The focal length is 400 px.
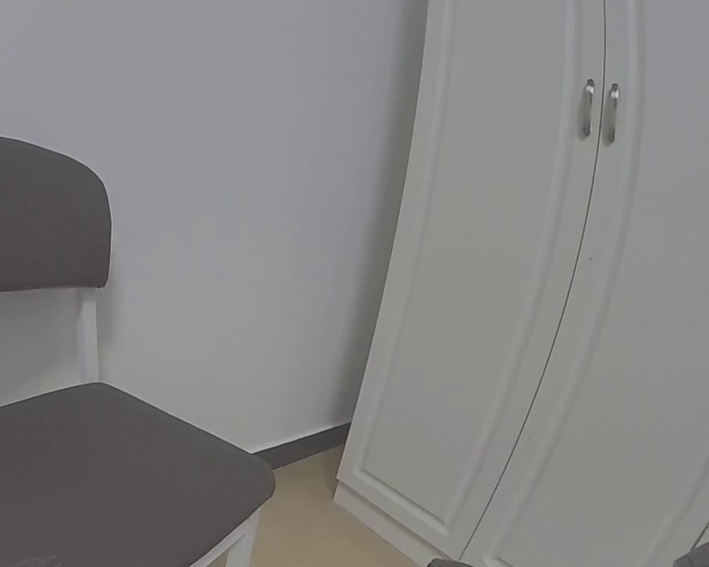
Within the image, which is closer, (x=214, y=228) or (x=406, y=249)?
(x=214, y=228)

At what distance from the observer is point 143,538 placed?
0.270m

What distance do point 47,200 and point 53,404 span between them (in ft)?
0.958

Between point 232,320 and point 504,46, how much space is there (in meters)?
0.848

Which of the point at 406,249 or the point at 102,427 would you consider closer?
the point at 102,427

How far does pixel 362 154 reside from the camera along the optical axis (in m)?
1.151

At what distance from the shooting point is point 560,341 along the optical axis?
2.438 feet

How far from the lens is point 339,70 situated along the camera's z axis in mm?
1017

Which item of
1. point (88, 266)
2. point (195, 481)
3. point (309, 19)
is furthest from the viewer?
point (309, 19)

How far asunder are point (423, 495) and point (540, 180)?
71.6cm

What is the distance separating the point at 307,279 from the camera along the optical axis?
1.078m

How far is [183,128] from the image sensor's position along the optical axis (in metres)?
0.722

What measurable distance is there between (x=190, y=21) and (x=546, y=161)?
2.349ft

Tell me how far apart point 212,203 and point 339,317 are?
1.813ft

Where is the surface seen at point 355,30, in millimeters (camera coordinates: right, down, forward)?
(34, -677, 1038)

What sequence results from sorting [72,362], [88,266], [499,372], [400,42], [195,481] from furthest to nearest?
[400,42]
[499,372]
[72,362]
[88,266]
[195,481]

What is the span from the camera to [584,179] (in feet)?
2.394

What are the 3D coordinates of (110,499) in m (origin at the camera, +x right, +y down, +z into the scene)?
(-0.231, 0.206, 0.302)

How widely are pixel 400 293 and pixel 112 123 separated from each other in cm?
69.6

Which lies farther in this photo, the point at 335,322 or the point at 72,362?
the point at 335,322

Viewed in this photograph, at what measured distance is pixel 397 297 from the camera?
3.172 feet

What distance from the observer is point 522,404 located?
773 millimetres

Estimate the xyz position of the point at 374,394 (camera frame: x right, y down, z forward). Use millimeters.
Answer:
(55, 272, 992)
